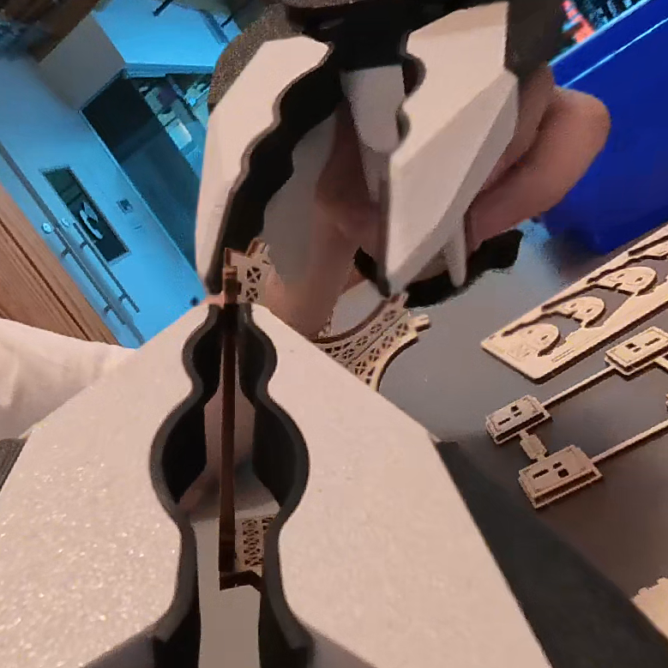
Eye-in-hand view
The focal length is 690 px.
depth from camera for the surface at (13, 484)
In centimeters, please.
8.0 cm, roughly.
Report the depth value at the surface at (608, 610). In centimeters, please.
7.6 cm, roughly.
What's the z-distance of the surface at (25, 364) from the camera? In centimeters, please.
About 41.7 cm from the camera.
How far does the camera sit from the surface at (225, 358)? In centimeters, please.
The camera is 13.4 cm from the surface at (225, 358).
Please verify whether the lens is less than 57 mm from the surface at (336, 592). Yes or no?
No.
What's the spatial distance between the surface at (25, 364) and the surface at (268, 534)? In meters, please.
It's about 0.389 m.
